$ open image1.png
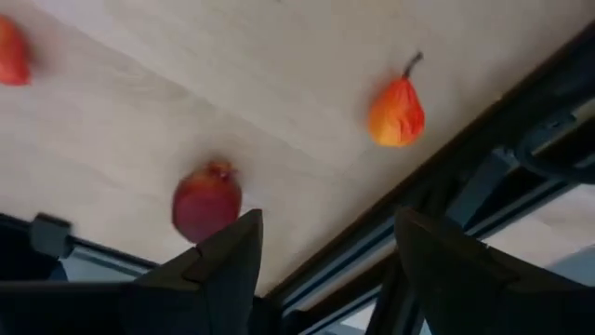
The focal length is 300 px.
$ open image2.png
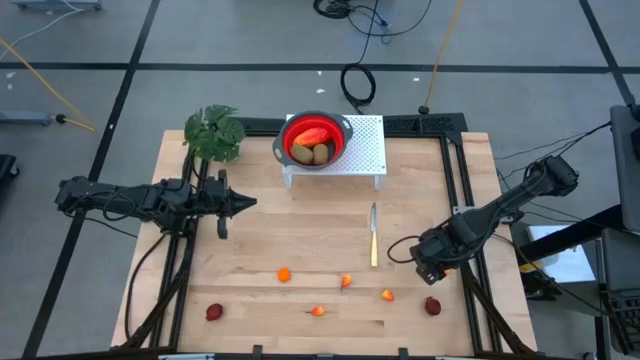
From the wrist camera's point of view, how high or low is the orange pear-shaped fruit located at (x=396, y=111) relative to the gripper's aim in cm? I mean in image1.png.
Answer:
up 3.0
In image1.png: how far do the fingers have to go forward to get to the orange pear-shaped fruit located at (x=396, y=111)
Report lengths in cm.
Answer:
5.5
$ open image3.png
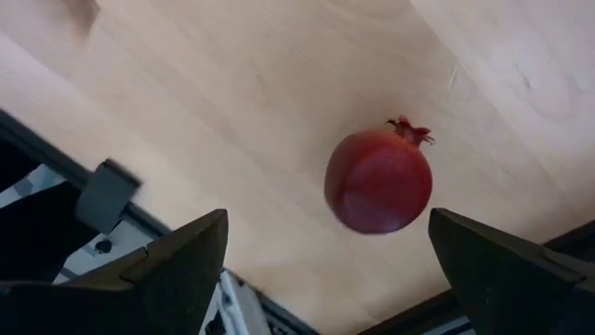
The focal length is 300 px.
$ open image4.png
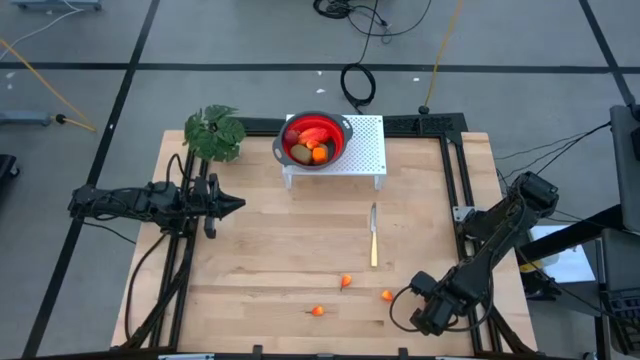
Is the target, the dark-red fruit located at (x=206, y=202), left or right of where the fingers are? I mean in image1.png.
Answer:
left
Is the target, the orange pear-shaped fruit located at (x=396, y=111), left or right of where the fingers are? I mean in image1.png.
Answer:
right
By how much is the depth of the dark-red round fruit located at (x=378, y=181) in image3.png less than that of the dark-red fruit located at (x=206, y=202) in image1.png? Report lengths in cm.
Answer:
5.7
